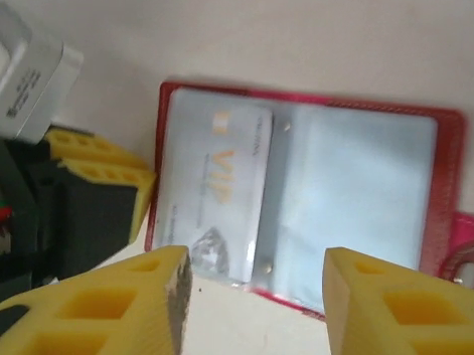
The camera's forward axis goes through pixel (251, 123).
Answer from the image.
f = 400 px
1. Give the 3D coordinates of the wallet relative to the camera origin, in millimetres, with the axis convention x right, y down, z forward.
[12, 28, 200]
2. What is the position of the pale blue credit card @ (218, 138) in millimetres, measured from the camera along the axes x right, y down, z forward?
[-17, 8, 208]
